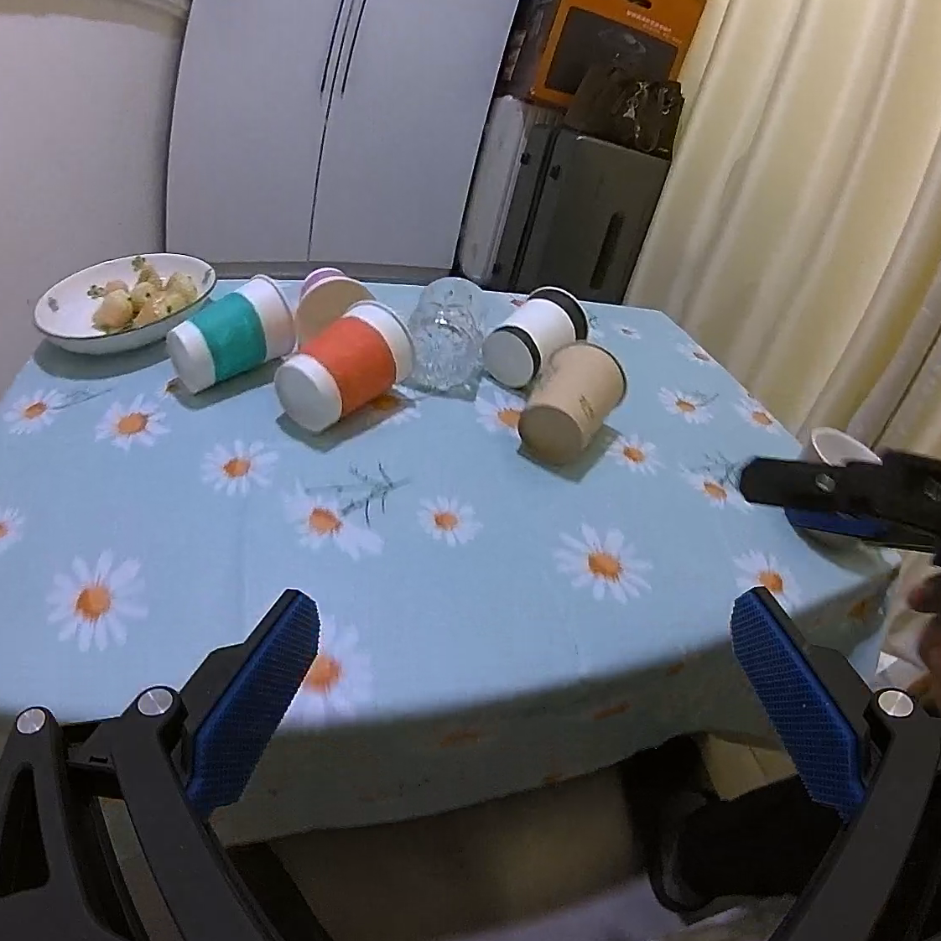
<question>Would a 4 inches gap between the fingers be wide enough for the tan paper cup at (584, 384)? Format: JSON</question>
<answer>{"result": true}</answer>
<question>Which way along the image's horizontal axis does the tan paper cup at (584, 384) need to go to meet the teal-banded cup at (248, 327)? Reply with left or right. Format: JSON</question>
<answer>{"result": "left"}</answer>
